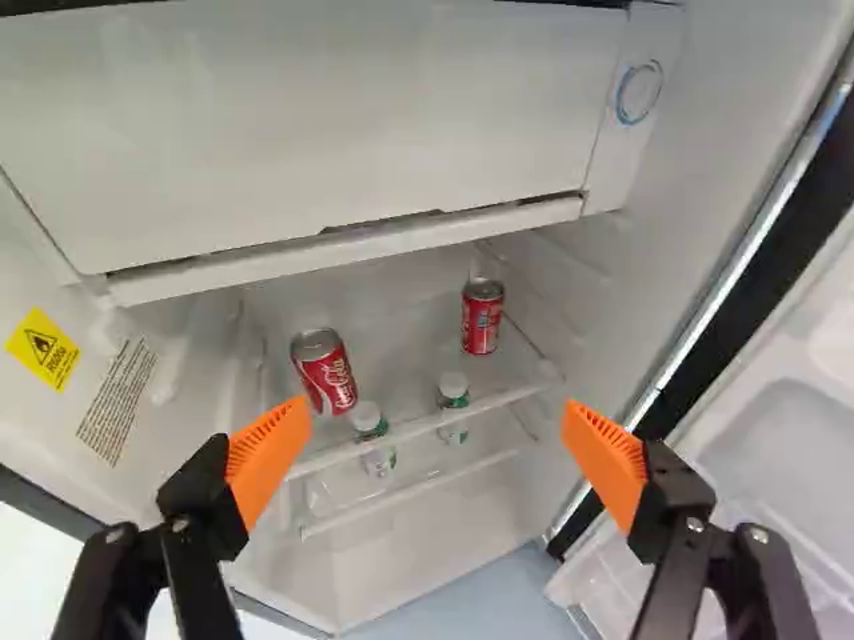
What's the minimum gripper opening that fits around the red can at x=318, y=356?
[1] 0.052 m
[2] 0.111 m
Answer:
1
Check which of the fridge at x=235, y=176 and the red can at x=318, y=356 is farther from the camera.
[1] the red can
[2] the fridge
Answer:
1
